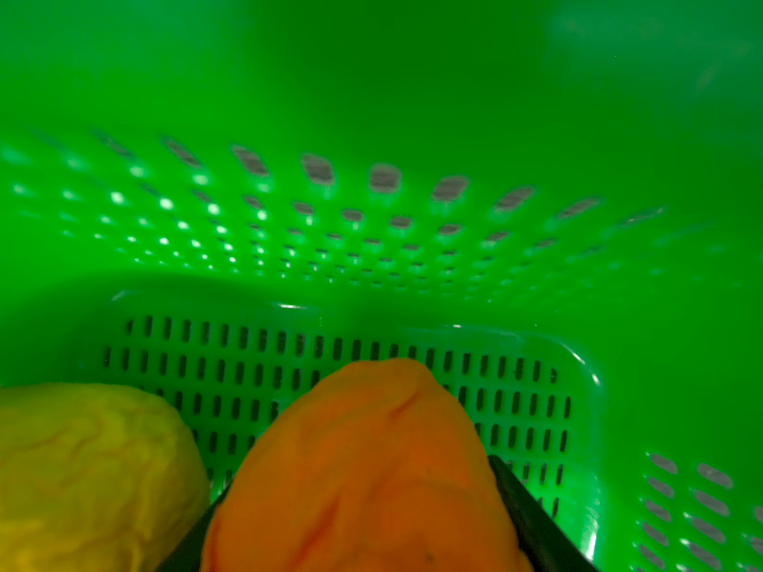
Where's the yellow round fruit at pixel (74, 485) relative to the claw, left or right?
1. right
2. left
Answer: 2
